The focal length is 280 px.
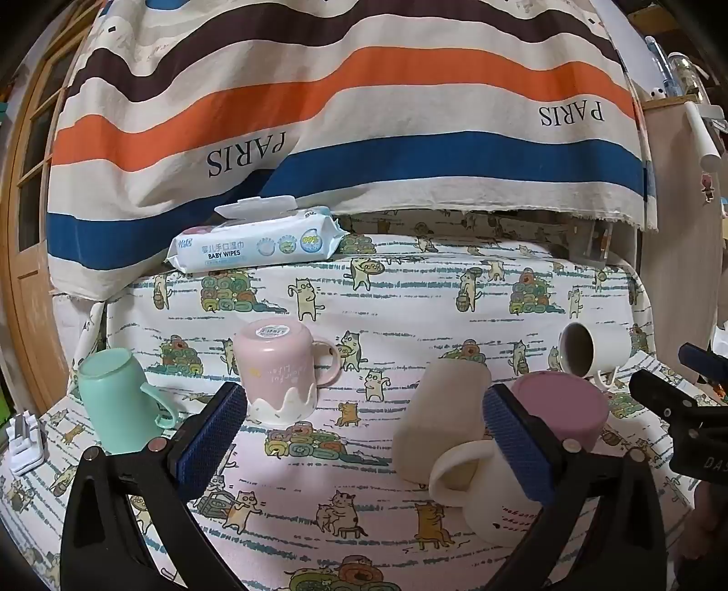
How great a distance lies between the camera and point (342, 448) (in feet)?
0.738

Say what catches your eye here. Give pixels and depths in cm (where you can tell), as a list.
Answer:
- beige cup [443,418]: 17.5 cm
- upturned mauve-bottomed cup [561,409]: 10.8 cm
- pink cup [277,368]: 24.4 cm
- green cup [116,400]

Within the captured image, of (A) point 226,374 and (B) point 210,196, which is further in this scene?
(A) point 226,374

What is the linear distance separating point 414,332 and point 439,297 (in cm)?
5.2

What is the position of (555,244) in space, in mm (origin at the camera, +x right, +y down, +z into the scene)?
(381, -116, 446)

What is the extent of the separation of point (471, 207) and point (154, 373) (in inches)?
20.22

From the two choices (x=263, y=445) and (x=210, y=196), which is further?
(x=210, y=196)

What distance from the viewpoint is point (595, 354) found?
0.264 metres

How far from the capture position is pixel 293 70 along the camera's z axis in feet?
0.901

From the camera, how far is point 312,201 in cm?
36.4

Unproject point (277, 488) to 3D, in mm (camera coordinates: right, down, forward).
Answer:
(-67, 146, 178)

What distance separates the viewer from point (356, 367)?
340 millimetres

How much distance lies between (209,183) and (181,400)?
26.5 centimetres

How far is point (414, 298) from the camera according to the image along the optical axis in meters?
0.325

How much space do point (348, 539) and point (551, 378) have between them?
166 mm

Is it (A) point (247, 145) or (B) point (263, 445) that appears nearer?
(B) point (263, 445)

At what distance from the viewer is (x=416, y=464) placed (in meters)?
0.179

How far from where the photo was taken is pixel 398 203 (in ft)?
1.189
